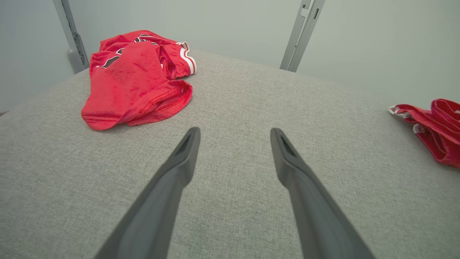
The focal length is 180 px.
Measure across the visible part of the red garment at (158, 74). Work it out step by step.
Physical span ~ 16.7 cm
Opposite edges: (90, 84), (196, 70)
Apparent span = sqrt((196 - 90)**2 + (84 - 70)**2) = 107 px
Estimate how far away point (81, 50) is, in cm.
87.9
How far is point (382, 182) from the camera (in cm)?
20.9
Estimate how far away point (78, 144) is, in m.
0.197
